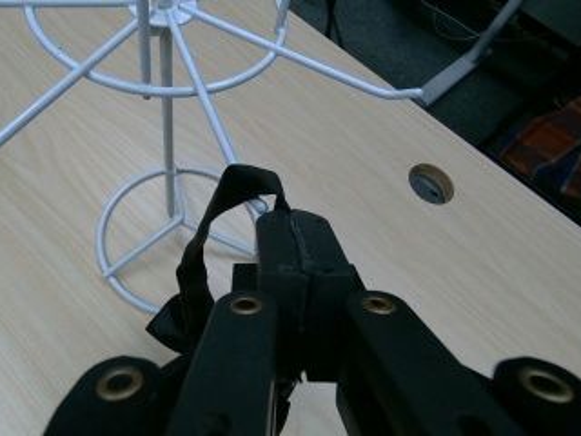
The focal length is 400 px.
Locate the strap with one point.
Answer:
(229, 198)

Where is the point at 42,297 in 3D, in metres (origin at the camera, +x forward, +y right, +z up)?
(0.274, -0.183, -0.059)

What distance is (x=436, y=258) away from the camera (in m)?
0.375

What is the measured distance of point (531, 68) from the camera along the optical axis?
5.352 ft

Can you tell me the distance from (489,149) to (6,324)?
114.3cm

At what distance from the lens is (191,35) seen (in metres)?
0.439

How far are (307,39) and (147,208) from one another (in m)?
0.295

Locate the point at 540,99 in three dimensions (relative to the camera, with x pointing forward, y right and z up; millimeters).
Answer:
(981, 582, 279)

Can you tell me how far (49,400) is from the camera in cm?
24.6

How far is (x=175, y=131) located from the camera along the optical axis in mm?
371

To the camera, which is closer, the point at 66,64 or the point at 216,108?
the point at 66,64

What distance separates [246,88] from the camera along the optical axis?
0.419 m

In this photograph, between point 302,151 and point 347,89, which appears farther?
point 347,89

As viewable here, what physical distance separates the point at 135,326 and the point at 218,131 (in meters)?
0.212

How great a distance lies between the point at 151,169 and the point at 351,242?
190 mm

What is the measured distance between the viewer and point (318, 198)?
14.72 inches

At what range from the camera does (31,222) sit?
0.973 feet

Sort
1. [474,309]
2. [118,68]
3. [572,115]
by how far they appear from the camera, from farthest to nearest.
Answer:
1. [572,115]
2. [118,68]
3. [474,309]
